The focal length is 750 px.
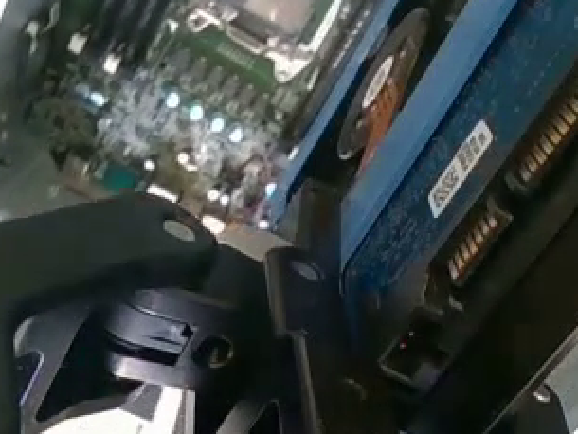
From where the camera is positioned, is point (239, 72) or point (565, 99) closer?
point (565, 99)

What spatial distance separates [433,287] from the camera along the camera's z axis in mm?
102

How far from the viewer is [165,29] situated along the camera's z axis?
1.462 feet

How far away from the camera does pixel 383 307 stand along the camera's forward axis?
110 mm

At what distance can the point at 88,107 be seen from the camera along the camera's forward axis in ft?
1.53

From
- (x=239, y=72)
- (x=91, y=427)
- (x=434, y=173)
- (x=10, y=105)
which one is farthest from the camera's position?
(x=91, y=427)

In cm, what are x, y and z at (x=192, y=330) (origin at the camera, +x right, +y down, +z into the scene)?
(-1.3, 1.6, 10.2)

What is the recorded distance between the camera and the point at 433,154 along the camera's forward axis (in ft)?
0.39

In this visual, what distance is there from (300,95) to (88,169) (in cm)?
13.6

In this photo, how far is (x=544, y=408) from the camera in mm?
112

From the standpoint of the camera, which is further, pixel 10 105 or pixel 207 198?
pixel 207 198

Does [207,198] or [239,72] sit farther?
[207,198]

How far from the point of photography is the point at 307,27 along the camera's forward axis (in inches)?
17.30

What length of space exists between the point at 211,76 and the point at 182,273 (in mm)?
364

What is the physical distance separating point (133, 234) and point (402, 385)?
0.142 ft

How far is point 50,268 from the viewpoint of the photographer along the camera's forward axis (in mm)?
87

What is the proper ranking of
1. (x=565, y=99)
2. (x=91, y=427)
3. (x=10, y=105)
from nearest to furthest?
(x=565, y=99) → (x=10, y=105) → (x=91, y=427)

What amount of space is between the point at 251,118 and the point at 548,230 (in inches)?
14.91

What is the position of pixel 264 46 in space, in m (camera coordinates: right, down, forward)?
(-0.013, -0.097, 0.444)

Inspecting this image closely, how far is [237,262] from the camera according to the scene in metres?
0.11

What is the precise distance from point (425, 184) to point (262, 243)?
2.8 centimetres

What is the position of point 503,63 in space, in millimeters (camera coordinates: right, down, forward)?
(31, -22, 108)
